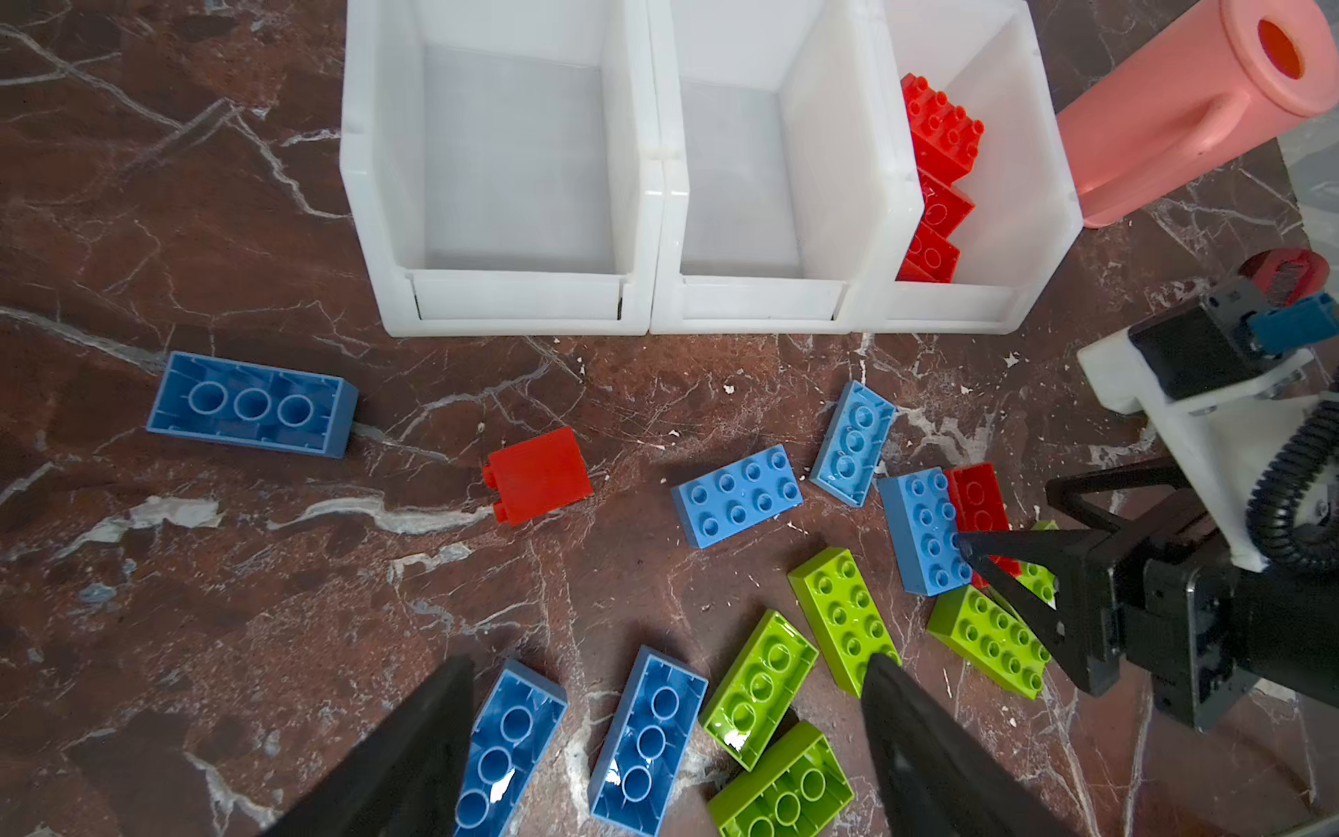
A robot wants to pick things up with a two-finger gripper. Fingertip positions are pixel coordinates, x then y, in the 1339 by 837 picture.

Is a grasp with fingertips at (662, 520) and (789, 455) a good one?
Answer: Yes

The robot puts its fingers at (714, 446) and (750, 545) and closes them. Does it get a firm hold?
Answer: Yes

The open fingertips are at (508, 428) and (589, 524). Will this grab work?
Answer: Yes

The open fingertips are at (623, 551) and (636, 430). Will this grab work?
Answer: No

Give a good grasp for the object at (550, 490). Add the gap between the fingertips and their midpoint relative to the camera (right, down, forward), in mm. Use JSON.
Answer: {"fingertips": [[520, 428], [555, 535]], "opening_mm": 53, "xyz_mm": [-64, 30, 233]}

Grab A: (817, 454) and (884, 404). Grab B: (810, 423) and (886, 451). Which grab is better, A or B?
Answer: B

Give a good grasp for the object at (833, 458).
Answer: [[821, 511], [864, 379]]

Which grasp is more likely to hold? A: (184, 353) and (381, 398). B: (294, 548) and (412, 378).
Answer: A

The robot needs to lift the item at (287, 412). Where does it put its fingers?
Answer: [[256, 476], [291, 354]]

